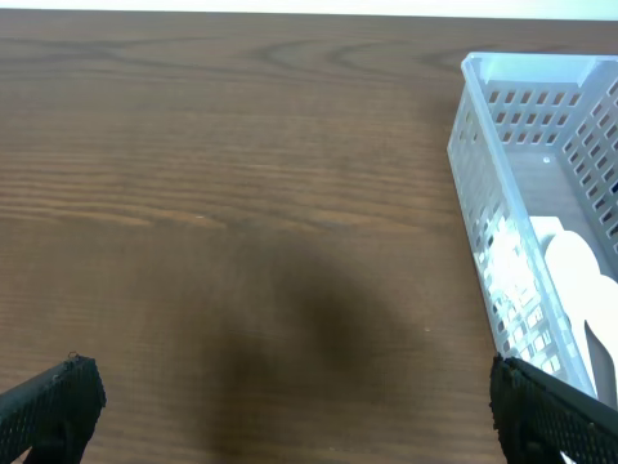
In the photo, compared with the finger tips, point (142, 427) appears lower.
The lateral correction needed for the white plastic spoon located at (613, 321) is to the right.
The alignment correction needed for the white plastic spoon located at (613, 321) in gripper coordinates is 22.1 centimeters to the right and 10.9 centimeters down.
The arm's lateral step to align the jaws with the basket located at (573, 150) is 24.9 centimeters to the right.
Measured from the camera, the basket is 36.9 centimeters away.
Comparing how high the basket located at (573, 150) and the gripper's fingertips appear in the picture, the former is higher.
